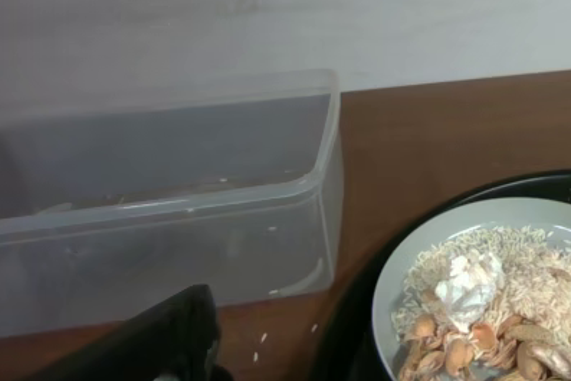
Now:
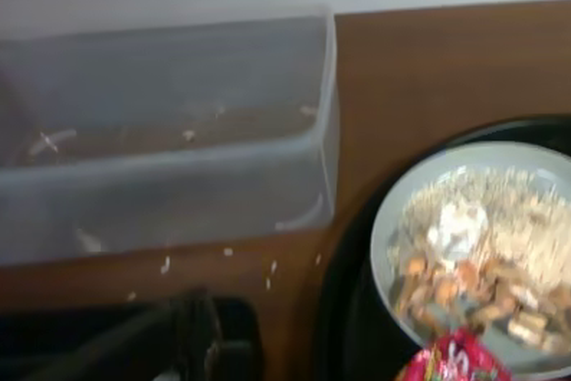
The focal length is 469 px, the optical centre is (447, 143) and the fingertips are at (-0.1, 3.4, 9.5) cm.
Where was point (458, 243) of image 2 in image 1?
[472, 297]
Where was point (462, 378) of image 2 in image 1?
out of view
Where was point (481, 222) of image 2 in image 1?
[496, 275]
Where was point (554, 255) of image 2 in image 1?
out of view
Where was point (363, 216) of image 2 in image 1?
[364, 277]
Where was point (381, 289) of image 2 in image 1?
[384, 355]
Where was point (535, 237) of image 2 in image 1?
[559, 295]
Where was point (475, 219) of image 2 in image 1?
[489, 272]
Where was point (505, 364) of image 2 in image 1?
out of view
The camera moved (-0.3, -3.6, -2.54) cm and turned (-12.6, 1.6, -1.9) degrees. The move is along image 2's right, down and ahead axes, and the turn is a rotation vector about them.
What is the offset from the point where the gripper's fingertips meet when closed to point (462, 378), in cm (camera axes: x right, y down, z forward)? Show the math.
Same point in image 1: out of view, so can't triangulate
Estimated depth ~ 24.3 cm
Right of the camera = (x - centre x) * depth / focal length = (462 - 447) * 24.3 / 469 = 0.8 cm
Down from the camera = (y - centre y) * depth / focal length = (378 - 143) * 24.3 / 469 = 12.2 cm
Offset = (right, down, depth) - fingertips = (0.8, 12.2, 24.3) - (-0.1, 3.4, 9.5) = (0.9, 8.8, 14.8) cm
Between the fingers? no
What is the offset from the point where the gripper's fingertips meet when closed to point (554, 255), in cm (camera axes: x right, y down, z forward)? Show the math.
Same point in image 1: out of view, so can't triangulate
Estimated depth ~ 31.5 cm
Right of the camera = (x - centre x) * depth / focal length = (554 - 447) * 31.5 / 469 = 7.2 cm
Down from the camera = (y - centre y) * depth / focal length = (255 - 143) * 31.5 / 469 = 7.5 cm
Offset = (right, down, depth) - fingertips = (7.2, 7.5, 31.5) - (-0.1, 3.4, 9.5) = (7.3, 4.1, 22.0) cm
Between the fingers? no
